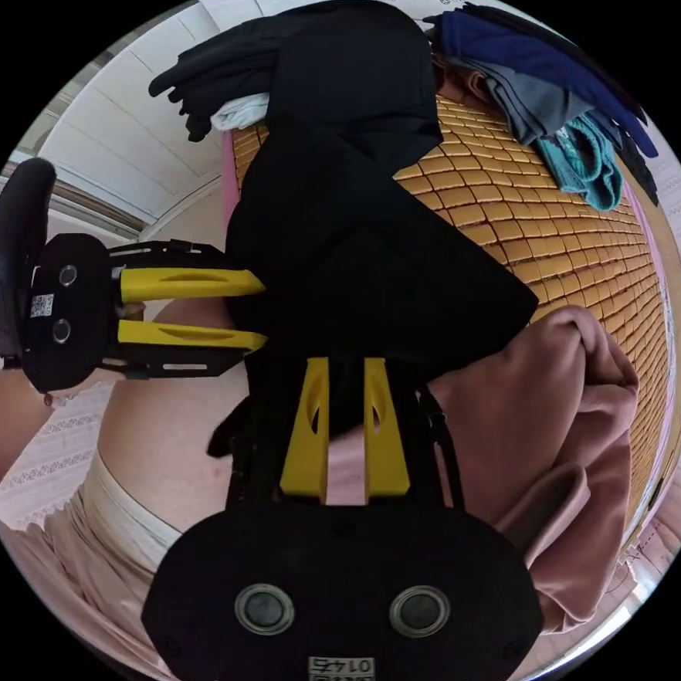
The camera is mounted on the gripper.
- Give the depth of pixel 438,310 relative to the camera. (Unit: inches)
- 6.5 in
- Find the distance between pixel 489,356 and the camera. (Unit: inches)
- 6.5 in
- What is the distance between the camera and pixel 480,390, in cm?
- 15.6 cm
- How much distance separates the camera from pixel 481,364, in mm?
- 162 mm
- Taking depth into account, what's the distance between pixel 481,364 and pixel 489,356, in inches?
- 0.5 in
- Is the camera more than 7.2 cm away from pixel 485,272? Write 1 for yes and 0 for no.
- 1
